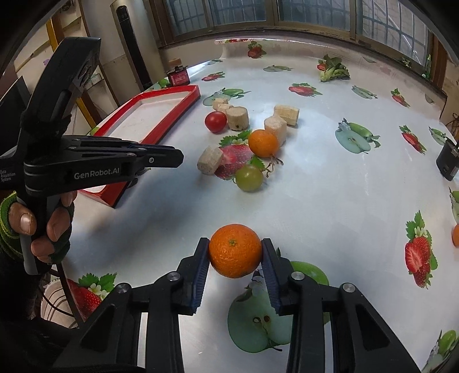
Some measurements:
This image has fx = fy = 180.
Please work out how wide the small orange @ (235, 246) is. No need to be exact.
Probably around 3 cm.
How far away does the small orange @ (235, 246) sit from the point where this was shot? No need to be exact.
It's roughly 10 cm from the lens.
